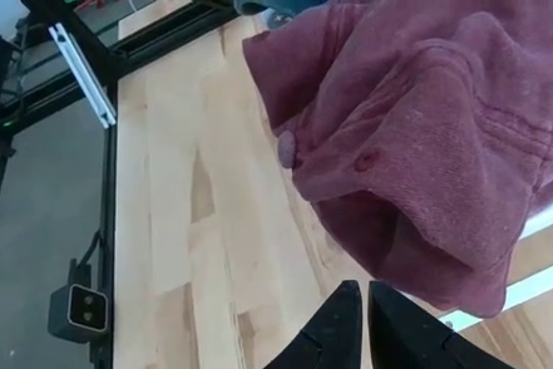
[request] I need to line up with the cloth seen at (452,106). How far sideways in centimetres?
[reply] 2.7 centimetres right
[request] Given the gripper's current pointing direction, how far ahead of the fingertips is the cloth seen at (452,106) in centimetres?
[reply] 3.3 centimetres
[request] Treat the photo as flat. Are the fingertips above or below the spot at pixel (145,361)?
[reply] above
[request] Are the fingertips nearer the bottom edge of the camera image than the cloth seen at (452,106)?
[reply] yes
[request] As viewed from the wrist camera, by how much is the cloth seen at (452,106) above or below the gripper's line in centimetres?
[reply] 4.7 centimetres up
